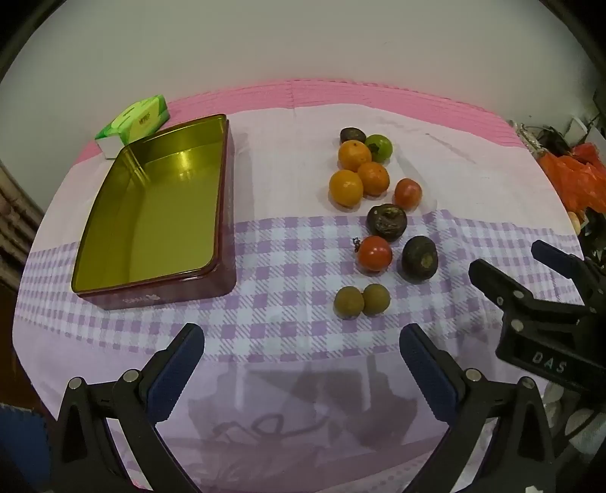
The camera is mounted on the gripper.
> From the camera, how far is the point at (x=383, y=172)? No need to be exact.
From the lens, the point at (x=383, y=172) is about 23 cm away.
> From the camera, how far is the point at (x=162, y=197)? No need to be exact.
From the lens, the point at (x=162, y=197) is about 25 cm away.
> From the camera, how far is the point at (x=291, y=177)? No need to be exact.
From the lens, the point at (x=291, y=177) is about 26 cm away.
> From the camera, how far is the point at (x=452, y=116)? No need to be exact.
From the lens, the point at (x=452, y=116) is about 38 cm away.
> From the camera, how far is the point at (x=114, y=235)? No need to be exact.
From the lens, the point at (x=114, y=235) is about 23 cm away.
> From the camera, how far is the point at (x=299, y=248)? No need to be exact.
From the lens, the point at (x=299, y=248) is about 22 cm away.
